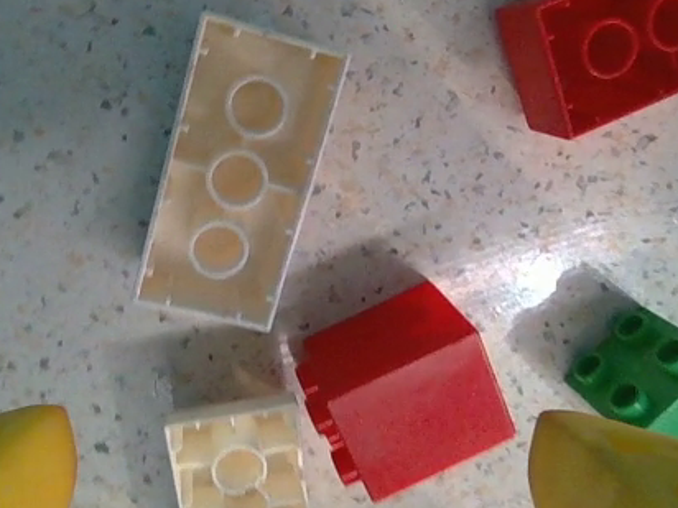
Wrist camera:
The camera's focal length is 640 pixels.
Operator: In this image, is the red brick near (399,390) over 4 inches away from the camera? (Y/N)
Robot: Y
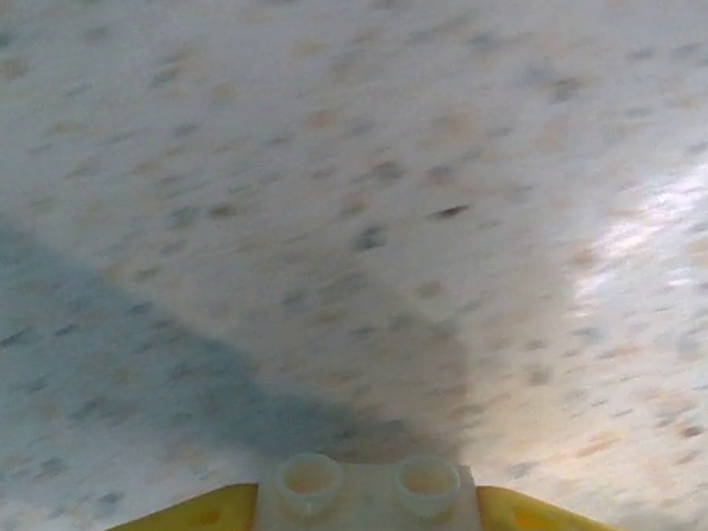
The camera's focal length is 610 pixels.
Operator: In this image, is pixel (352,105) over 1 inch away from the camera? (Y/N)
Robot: Y
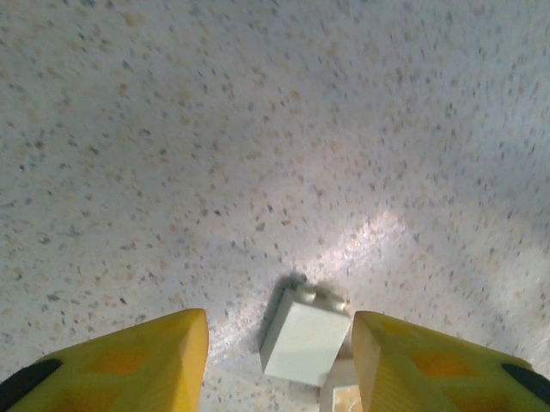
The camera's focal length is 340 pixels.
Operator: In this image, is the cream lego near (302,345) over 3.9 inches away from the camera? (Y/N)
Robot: Y
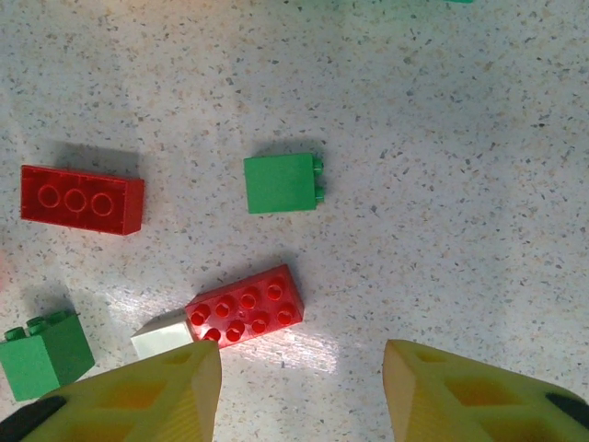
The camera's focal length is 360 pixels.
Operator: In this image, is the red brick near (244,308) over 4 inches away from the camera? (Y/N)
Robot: Y
